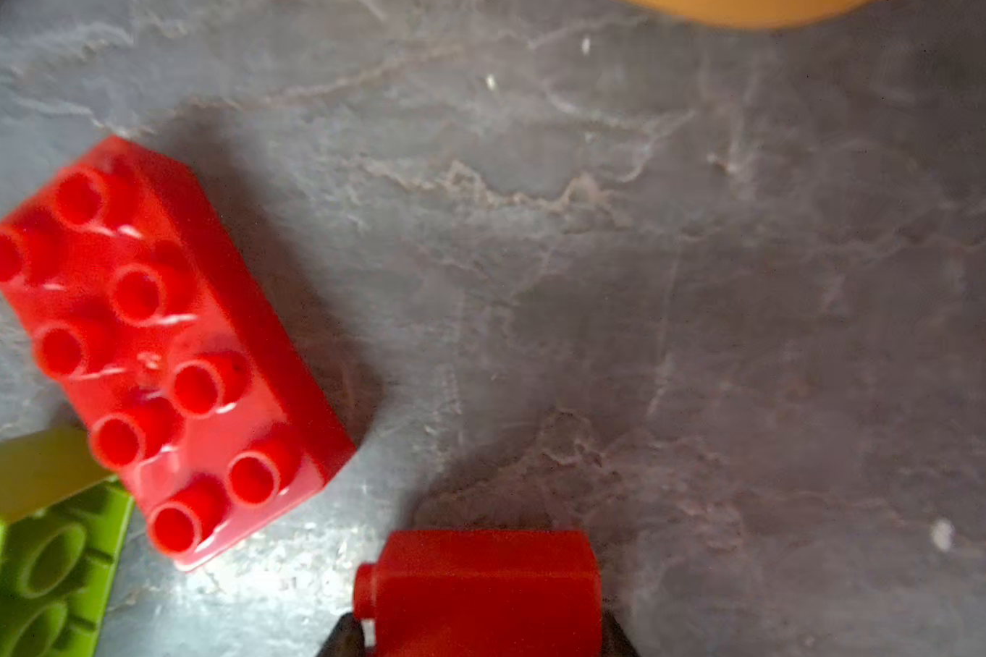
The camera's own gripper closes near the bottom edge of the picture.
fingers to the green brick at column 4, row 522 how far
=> 3.1 inches in a straight line.
